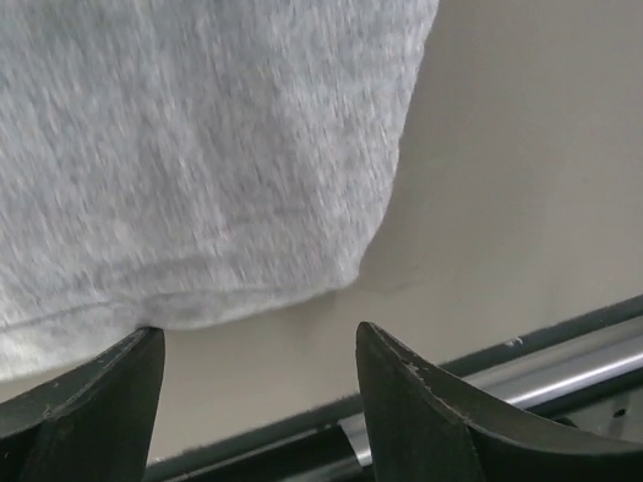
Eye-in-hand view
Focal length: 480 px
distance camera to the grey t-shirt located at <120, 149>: 119 mm
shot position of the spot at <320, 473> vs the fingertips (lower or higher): lower
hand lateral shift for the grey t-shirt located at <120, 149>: 34 mm left
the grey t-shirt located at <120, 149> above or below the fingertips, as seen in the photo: above
